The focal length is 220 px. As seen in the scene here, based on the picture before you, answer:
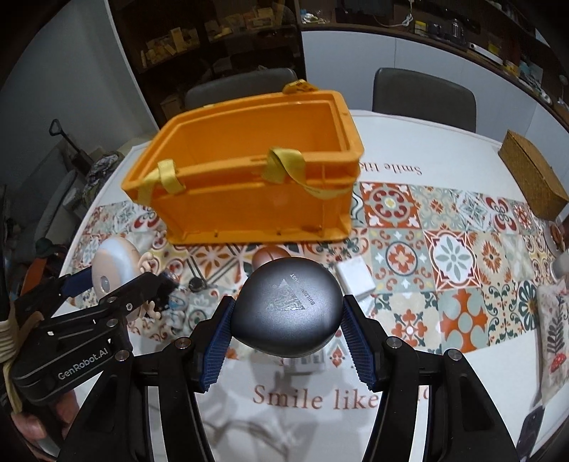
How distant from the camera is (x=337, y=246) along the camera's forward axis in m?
0.301

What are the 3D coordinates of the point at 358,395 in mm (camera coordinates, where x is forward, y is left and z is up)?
(198, -80, -171)

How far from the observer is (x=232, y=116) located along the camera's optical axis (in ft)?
1.006

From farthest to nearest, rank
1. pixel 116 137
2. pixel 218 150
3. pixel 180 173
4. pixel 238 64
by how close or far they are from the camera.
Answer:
pixel 116 137, pixel 238 64, pixel 218 150, pixel 180 173

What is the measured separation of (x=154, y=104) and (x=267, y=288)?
1334 millimetres

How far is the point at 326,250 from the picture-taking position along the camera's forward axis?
29.9cm

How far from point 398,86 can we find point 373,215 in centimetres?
44.9

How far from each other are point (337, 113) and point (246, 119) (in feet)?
0.495

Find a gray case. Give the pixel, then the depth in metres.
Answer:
(286,311), 0.098 metres

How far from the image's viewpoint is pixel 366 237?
0.991ft

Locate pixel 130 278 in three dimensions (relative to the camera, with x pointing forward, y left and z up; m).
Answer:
(0.128, 0.114, -0.025)

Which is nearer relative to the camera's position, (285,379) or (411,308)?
(285,379)

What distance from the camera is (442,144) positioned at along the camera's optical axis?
40.8 cm

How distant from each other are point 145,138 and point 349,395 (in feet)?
5.834

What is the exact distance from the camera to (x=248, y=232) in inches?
12.24

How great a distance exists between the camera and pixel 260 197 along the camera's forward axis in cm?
23.9

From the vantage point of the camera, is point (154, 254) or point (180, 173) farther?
point (154, 254)

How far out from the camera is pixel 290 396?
207mm
